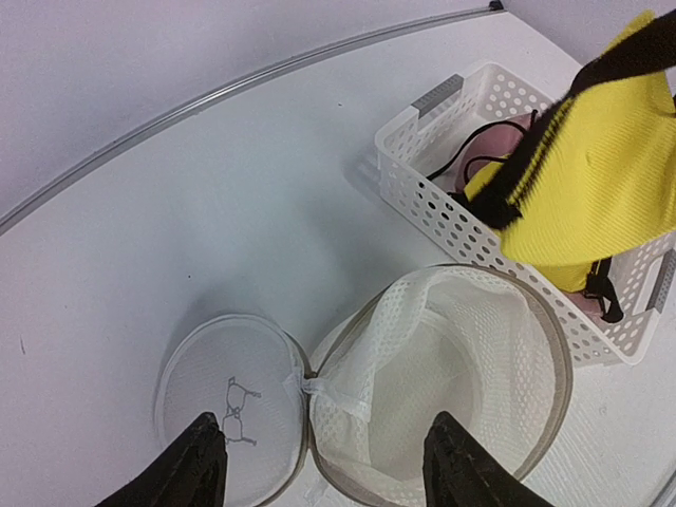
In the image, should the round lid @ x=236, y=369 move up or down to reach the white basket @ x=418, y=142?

up

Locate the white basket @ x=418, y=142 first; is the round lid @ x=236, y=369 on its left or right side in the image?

left

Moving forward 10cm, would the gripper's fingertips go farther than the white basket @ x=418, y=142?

no

